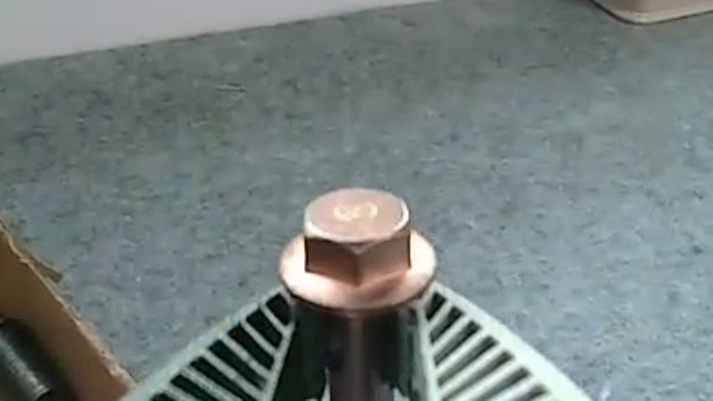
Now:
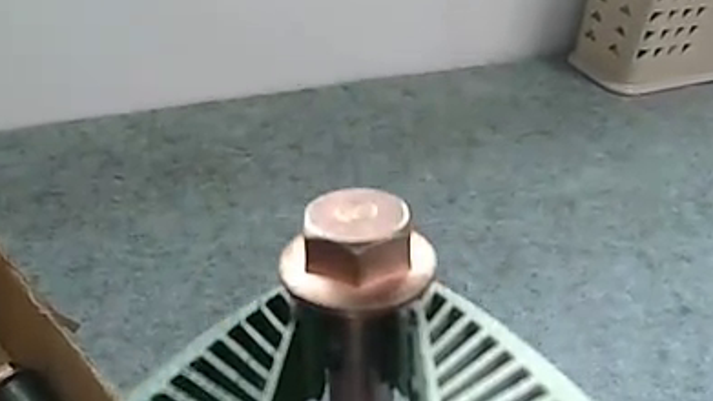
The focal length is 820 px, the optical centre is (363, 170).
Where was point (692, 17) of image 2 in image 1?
out of view
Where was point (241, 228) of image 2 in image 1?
[235, 169]
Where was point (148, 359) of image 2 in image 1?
[138, 309]
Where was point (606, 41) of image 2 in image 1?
out of view
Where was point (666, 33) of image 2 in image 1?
out of view
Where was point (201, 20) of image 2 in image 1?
out of view
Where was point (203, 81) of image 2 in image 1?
[194, 13]
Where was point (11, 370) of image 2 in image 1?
out of view
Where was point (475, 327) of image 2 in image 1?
on the gripper
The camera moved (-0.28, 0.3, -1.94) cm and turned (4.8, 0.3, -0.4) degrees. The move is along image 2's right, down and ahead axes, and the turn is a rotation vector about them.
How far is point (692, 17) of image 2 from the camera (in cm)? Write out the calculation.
Match in image 1: out of view, so can't triangulate
Depth by eye ≈ 65.4 cm
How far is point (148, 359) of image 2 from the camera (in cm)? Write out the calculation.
Match in image 1: (138, 309)
Lens distortion: small
With the camera's turn undone = (138, 309) rotated by (-4.8, -0.3, 0.4) degrees = (128, 379)
Parallax in x = 128 − 148 = -20 px
Pixels from centre = 128 − 363 = -235 px
Depth = (focal length × move right − pixels from centre × move ahead) ÷ parallax = (820 × (-0.28) − (-235) × (-1.94)) ÷ (-20) = (-229.6 − 455.9) ÷ (-20) = -685.5 ÷ (-20) = 34.3 cm
